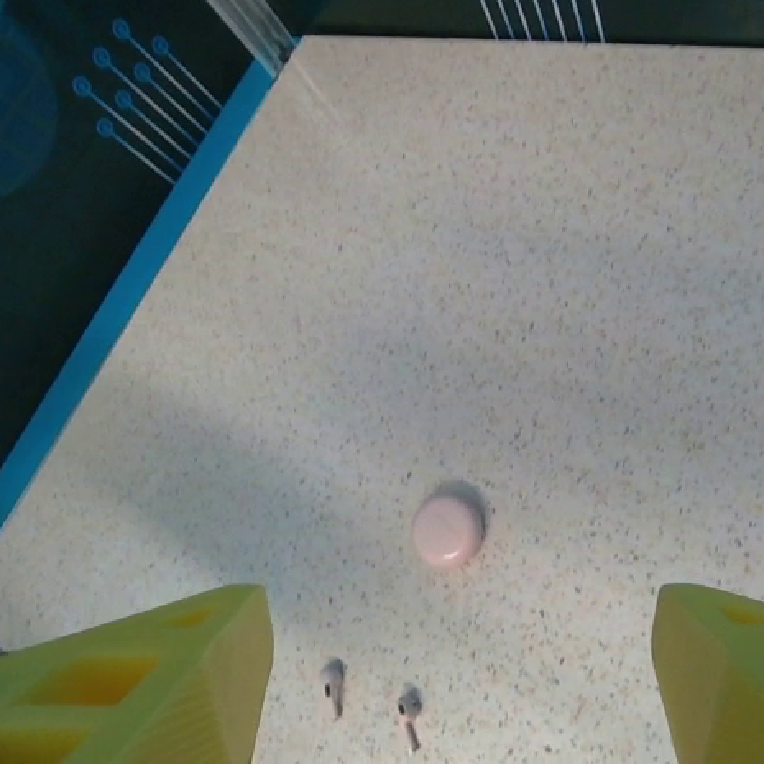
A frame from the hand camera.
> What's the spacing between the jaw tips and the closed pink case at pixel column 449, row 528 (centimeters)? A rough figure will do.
Looks like 34 cm.
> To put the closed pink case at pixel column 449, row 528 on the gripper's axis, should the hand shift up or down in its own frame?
You'd move down.
